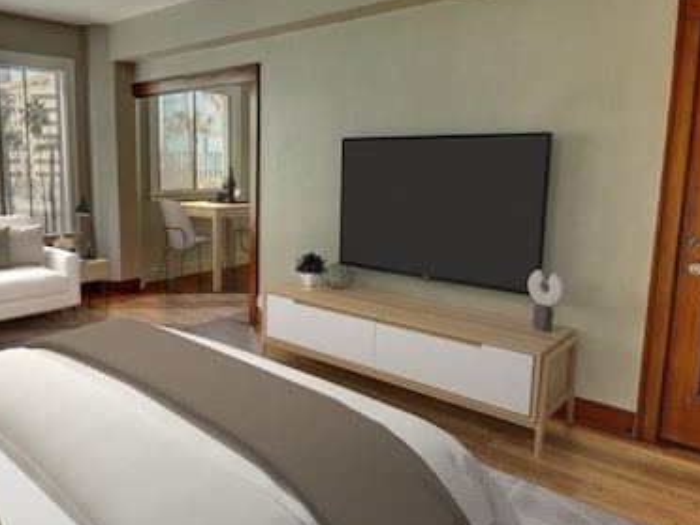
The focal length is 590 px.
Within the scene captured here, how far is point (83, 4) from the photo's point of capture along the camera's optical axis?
4299mm

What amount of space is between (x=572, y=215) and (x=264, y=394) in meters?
1.96

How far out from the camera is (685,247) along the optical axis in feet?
9.43

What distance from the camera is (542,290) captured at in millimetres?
3058

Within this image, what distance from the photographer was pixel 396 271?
368 centimetres

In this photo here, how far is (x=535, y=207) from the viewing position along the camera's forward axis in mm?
3126

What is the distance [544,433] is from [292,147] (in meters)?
2.38

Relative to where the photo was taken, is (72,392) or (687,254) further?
(687,254)

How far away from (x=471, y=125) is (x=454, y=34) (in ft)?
1.67

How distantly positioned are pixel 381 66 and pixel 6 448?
293 centimetres

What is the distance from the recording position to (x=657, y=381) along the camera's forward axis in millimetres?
3007

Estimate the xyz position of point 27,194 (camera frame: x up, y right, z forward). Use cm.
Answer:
(62, -295, 499)

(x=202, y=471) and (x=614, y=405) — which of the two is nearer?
(x=202, y=471)

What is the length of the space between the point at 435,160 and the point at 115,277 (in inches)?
138

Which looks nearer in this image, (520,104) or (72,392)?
(72,392)

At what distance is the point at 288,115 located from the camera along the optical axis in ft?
13.5

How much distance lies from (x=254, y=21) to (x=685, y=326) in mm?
3007

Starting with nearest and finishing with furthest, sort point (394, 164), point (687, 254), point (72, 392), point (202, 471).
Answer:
point (202, 471), point (72, 392), point (687, 254), point (394, 164)

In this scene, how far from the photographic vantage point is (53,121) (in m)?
5.06

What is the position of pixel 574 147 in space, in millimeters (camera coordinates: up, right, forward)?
(564, 1067, 3063)

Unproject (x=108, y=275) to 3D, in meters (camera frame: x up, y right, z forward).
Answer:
(-0.13, -2.27, 5.26)

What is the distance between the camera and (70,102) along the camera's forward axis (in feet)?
16.7

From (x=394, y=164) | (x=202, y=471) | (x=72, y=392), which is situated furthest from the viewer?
(x=394, y=164)
